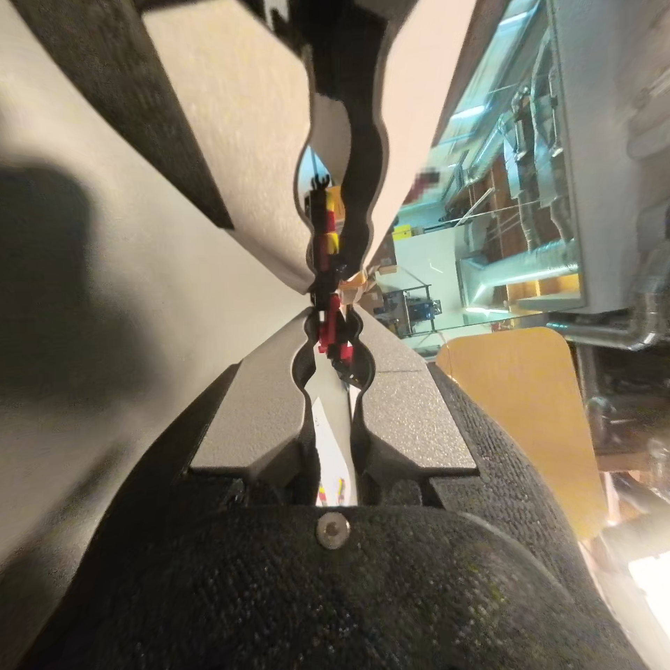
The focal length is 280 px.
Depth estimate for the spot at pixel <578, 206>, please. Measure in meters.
2.4
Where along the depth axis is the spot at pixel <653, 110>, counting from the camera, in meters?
2.0
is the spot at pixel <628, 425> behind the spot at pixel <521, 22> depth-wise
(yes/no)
No.
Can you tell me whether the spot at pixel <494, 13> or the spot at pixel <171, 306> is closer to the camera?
spot at pixel <494, 13>
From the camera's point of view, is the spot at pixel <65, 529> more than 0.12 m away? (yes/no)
No.
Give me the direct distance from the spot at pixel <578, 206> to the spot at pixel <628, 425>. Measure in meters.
2.2
